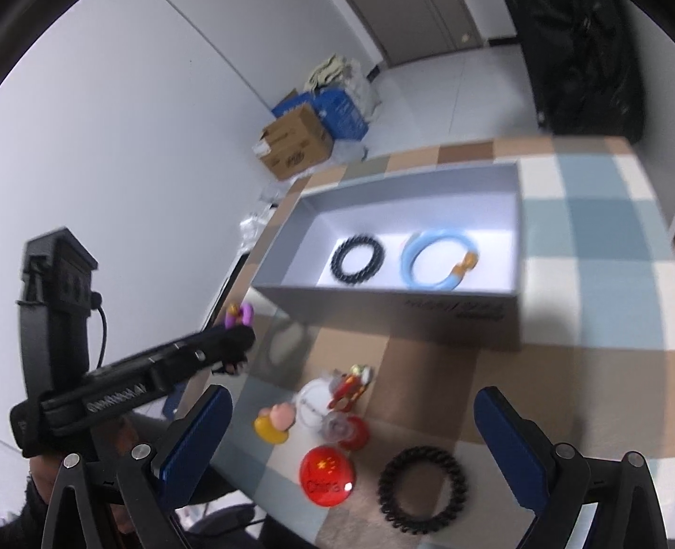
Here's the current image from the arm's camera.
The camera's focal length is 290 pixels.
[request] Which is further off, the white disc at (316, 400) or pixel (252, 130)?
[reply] pixel (252, 130)
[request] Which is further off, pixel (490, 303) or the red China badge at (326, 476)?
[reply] red China badge at (326, 476)
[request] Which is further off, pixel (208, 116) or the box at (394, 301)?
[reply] pixel (208, 116)
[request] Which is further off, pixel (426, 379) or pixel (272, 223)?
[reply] pixel (272, 223)
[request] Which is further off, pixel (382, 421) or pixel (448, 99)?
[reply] pixel (448, 99)
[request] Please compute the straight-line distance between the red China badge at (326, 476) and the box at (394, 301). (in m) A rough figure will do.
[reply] 0.12
